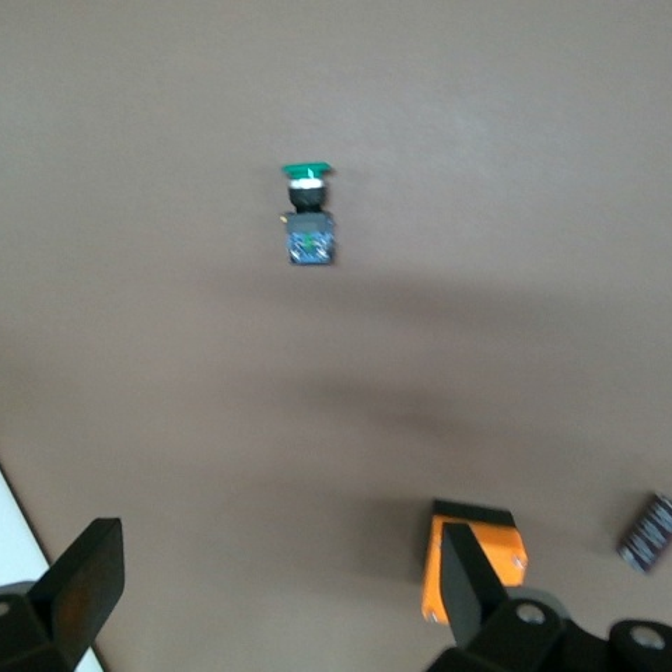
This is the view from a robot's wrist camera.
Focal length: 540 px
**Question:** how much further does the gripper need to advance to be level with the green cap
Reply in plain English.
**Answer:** It's 0.27 metres.

